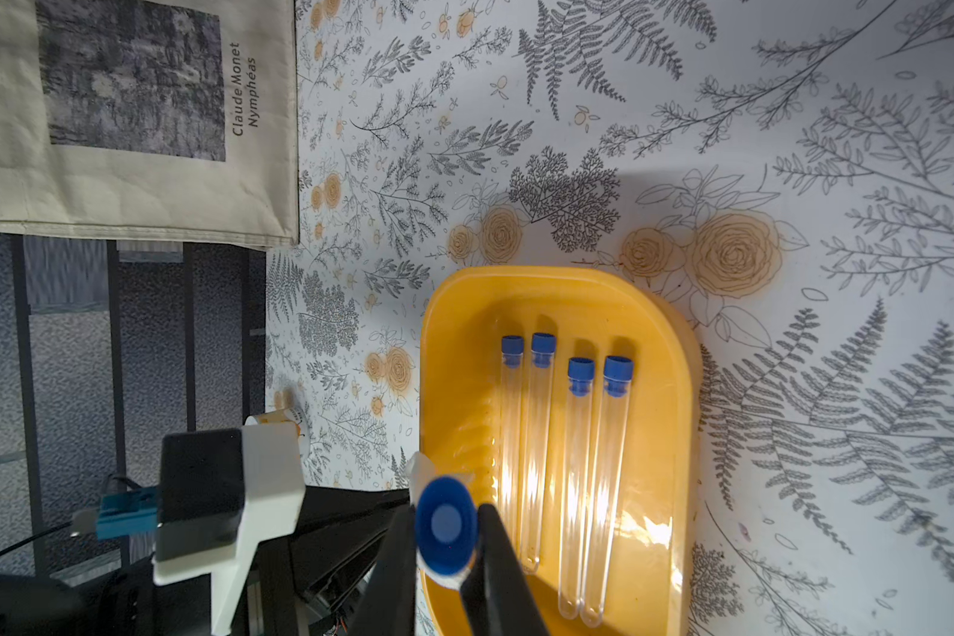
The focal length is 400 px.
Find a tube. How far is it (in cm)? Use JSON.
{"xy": [580, 369], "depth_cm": 24.5}
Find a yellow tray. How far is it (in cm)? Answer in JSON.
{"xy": [580, 304], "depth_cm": 25.6}
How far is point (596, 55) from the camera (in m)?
0.25
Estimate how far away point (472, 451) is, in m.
0.31
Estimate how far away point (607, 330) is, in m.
0.25
